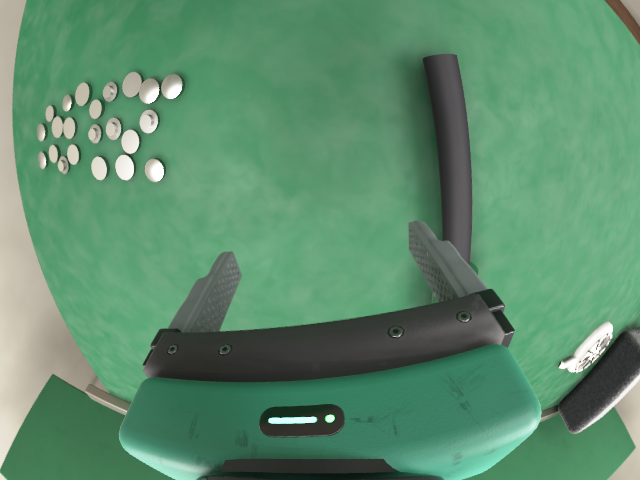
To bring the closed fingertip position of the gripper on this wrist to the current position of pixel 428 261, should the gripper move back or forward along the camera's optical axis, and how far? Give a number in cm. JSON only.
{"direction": "back", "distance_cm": 4.1}

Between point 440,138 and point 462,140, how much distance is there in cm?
2.0

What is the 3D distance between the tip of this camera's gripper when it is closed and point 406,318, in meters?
0.098

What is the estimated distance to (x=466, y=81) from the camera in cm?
20.2

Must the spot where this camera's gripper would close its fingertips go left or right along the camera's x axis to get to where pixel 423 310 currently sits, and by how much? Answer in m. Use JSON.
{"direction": "right", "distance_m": 0.030}

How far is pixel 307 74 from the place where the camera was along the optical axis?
8.12 inches

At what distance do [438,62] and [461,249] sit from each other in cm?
17.6

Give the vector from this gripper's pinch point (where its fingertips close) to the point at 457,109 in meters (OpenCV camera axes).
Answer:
(0.114, -0.115, 0.018)

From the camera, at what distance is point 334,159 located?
243mm

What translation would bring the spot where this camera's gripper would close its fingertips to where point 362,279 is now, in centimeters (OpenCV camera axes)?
(4.9, 4.0, 14.2)

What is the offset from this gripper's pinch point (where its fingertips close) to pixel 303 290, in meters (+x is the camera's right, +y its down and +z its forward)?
(-0.020, 0.054, 0.149)

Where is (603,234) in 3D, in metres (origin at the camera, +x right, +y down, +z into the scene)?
(0.503, -0.010, 0.277)

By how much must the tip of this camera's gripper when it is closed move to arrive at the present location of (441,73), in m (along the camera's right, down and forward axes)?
(0.099, -0.143, 0.007)

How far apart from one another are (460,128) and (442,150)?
2.7 centimetres

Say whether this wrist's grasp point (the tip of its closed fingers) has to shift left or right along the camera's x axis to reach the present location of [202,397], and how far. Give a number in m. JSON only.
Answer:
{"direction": "left", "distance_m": 0.031}

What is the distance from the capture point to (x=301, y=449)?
4.2 cm

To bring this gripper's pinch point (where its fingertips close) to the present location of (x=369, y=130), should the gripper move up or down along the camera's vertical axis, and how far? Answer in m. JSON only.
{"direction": "up", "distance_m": 0.109}

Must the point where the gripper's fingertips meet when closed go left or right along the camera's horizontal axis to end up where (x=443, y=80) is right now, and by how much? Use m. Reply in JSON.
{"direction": "right", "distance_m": 0.101}

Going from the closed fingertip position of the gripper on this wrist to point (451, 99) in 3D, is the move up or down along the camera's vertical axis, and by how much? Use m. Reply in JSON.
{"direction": "up", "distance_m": 0.123}

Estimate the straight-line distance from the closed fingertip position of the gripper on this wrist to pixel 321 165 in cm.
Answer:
11.2
